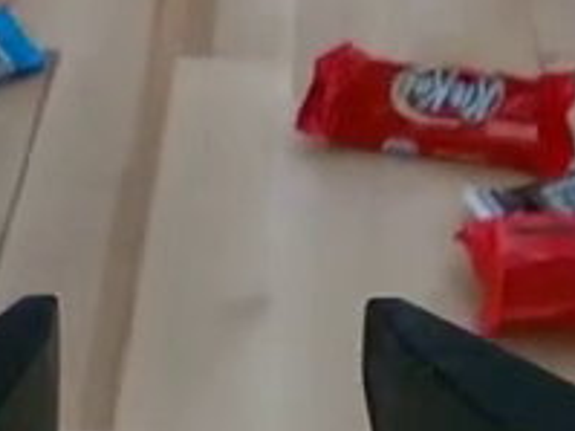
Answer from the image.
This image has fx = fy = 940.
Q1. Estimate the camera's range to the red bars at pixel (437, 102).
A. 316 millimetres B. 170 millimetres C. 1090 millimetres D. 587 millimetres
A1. A

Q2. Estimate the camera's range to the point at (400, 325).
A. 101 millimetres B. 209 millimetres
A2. A

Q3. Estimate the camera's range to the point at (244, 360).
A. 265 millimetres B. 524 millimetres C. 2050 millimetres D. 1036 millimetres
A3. A

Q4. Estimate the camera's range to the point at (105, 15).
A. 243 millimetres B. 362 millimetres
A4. B

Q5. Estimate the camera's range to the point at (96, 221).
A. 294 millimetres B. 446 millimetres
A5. A

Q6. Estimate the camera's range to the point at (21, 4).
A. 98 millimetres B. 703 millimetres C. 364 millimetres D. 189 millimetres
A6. C

